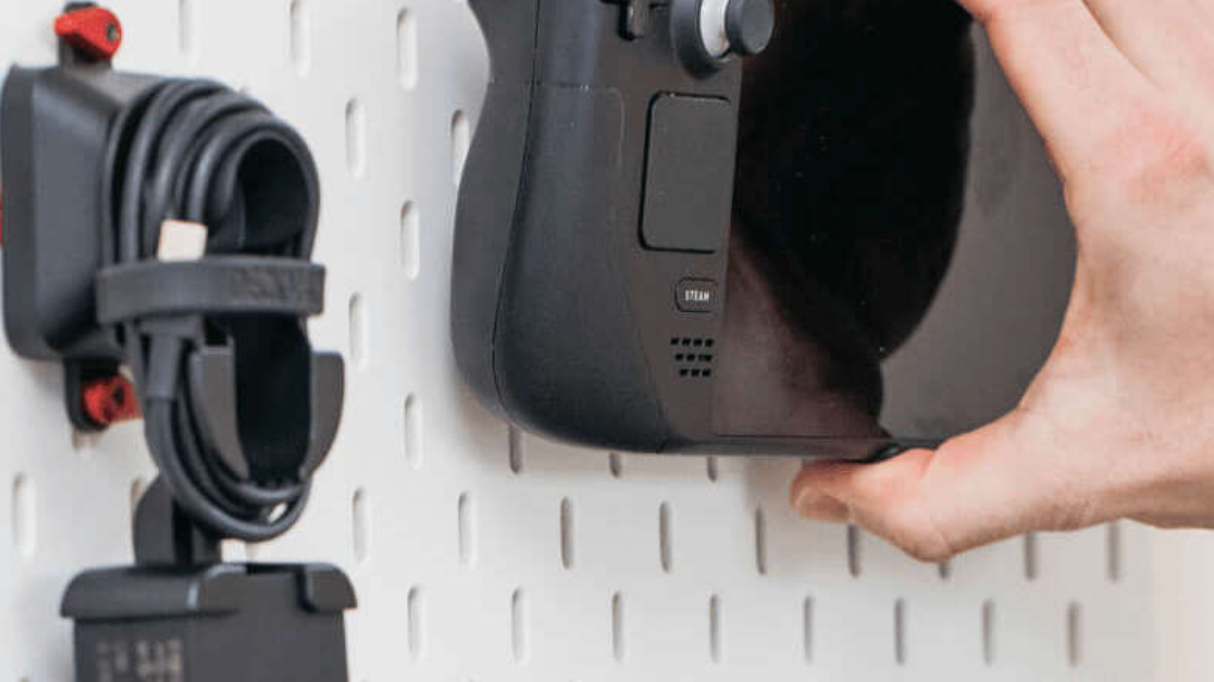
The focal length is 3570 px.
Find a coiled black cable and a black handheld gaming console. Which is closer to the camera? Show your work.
Coiled black cable: at (271, 350), depth ≈ 69.6 cm
Black handheld gaming console: at (751, 188), depth ≈ 76.9 cm
Comparison: 69.6 < 76.9
Closer: coiled black cable
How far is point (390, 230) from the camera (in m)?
0.770
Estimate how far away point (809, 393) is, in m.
0.787
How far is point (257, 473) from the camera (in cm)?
69.5
